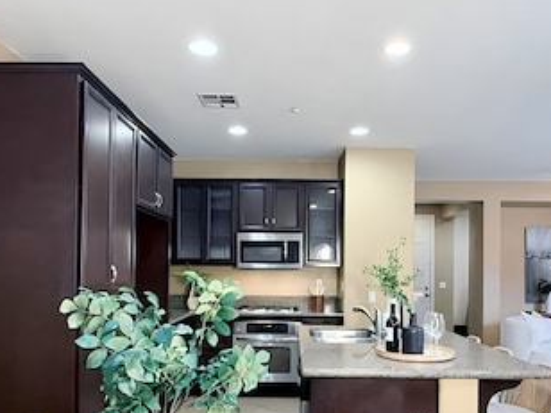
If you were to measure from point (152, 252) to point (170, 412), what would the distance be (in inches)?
170

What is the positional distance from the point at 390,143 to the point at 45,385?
3.89m

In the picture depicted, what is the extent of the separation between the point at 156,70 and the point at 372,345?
231cm

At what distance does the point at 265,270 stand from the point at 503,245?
422 centimetres

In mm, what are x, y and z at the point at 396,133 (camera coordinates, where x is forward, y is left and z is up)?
(4746, -1154, 648)

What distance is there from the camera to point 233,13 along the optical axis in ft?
8.94

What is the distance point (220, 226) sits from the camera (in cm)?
574

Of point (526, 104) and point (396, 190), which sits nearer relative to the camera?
point (526, 104)

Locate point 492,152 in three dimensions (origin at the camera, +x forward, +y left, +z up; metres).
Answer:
(5.39, -2.38, 0.54)

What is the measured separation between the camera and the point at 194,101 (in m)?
3.99

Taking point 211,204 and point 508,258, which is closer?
point 211,204

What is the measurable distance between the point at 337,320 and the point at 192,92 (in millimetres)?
2895

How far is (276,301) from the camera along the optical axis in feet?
19.4

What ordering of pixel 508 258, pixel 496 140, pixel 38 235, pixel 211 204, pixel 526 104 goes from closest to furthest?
pixel 38 235, pixel 526 104, pixel 496 140, pixel 211 204, pixel 508 258

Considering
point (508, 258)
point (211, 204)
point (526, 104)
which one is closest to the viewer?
point (526, 104)

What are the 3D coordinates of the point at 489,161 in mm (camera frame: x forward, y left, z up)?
(5803, -2530, 478)

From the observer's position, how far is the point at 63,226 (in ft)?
8.72

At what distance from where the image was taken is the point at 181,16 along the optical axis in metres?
2.77

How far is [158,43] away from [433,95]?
6.54 ft

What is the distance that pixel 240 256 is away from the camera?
562 cm

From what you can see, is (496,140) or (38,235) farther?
(496,140)

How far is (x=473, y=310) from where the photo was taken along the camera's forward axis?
7100 millimetres

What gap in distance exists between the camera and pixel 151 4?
266cm
